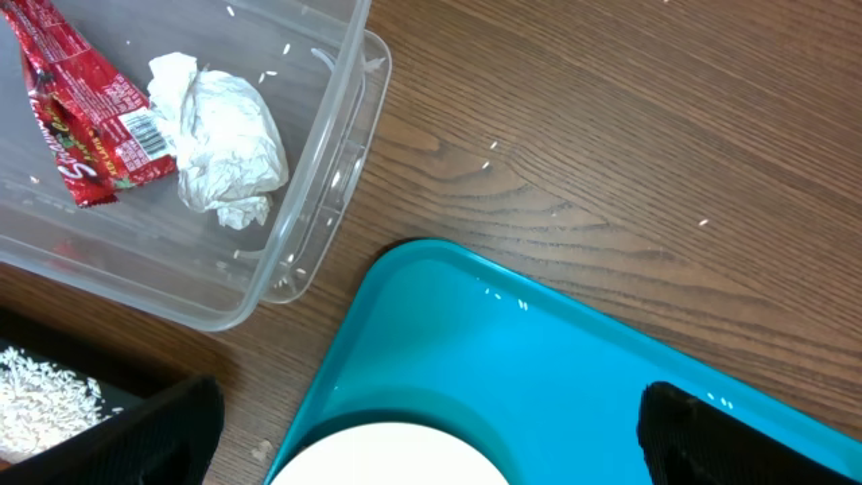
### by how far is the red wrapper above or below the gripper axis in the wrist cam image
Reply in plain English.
Relative to where the jaws point in the wrist view, the red wrapper is 34 mm up.

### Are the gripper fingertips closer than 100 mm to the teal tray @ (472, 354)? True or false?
False

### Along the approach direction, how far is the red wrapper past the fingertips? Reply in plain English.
Looking down the gripper's axis, the fingertips are behind the red wrapper by 178 mm.

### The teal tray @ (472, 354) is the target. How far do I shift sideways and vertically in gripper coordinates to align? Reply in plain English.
Aligning the claw with the teal tray @ (472, 354) in the end effector's frame takes 28 mm right and 132 mm down.

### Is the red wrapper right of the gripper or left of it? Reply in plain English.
Relative to my fingers, the red wrapper is on my left.

